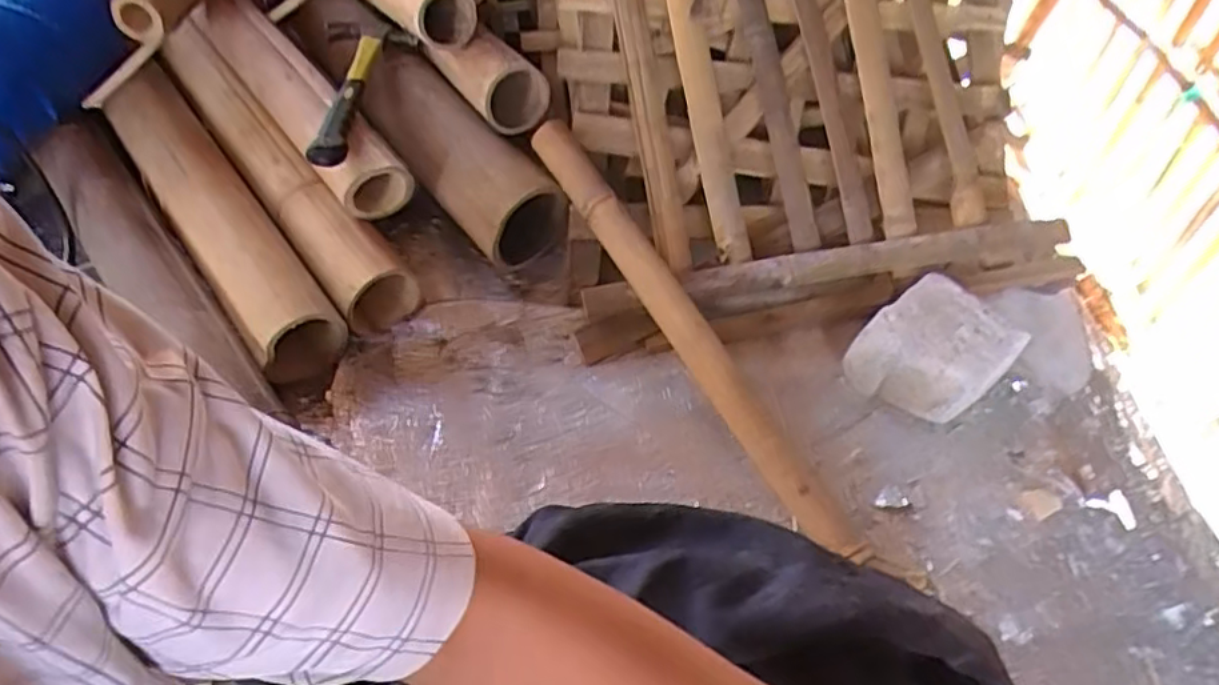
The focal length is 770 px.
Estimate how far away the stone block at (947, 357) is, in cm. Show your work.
Edges: (948, 277), (864, 396)
True size: about 14.5 cm
Size in the image = sqrt((948 - 864)^2 + (396 - 277)^2) = 146 px
Distance from the camera = focal length * true size / size in the image = 770 * 14.5 / 146 = 76.5 cm
